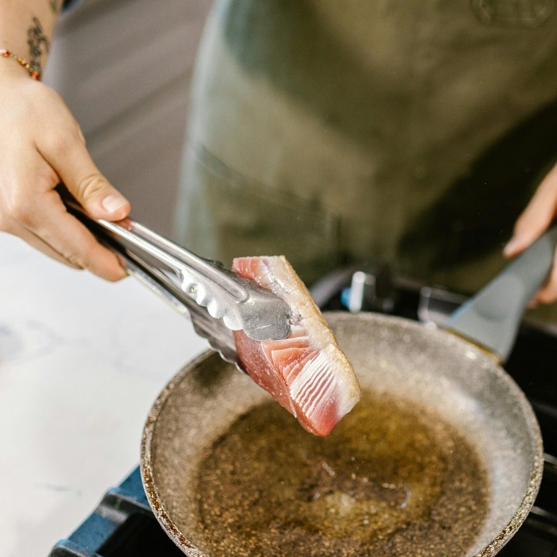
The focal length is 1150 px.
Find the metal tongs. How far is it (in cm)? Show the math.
Location: (192, 284)
Opposite edges: (56, 189), (285, 337)
Span in the image = sqrt((285 - 56)^2 + (337 - 189)^2) = 273 px
Real span ≈ 16.6 cm
Depth = focal length * real span / span in the image = 1150 * 16.6 / 273 = 69.9 cm
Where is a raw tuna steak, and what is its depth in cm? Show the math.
Location: (299, 354)
Opposite edges: (257, 257), (330, 430)
Span in the image = sqrt((330 - 257)^2 + (430 - 257)^2) = 188 px
Real span ≈ 11.5 cm
Depth = focal length * real span / span in the image = 1150 * 11.5 / 188 = 70.3 cm
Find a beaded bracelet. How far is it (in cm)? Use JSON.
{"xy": [2, 54], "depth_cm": 83.3}
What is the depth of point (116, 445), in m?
0.817
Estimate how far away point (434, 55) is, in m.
1.015
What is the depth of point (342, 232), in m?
1.118
